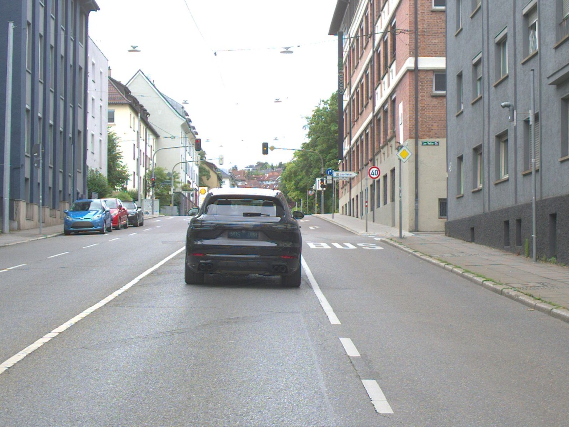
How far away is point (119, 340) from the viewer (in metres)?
12.8

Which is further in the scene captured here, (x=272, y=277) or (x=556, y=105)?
(x=556, y=105)

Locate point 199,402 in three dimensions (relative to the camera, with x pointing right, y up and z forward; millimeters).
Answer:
(-633, -1394, 9074)

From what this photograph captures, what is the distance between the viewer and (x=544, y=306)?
1779 cm

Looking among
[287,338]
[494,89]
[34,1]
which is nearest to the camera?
[287,338]

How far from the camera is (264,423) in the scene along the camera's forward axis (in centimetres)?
827

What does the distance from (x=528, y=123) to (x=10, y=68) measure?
1154 inches

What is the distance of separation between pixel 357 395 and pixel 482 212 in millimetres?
27817

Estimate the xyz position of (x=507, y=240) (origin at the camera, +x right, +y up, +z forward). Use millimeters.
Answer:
(5949, -711, 32591)

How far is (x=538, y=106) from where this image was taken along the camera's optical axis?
1147 inches

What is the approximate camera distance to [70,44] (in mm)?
62259

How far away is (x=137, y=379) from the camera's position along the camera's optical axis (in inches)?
398

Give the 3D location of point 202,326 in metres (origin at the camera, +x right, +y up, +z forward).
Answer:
(-0.96, -1.31, 14.32)

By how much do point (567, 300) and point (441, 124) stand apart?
35.2 m

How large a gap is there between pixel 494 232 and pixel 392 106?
31909mm

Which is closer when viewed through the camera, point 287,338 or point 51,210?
point 287,338

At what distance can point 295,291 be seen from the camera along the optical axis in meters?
20.1

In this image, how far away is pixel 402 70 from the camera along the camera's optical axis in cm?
5992

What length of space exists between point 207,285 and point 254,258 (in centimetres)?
117

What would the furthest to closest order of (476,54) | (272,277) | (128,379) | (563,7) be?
1. (476,54)
2. (563,7)
3. (272,277)
4. (128,379)

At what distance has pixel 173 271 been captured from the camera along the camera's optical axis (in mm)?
24281

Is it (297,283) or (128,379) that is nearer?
(128,379)

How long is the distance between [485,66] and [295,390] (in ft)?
93.2
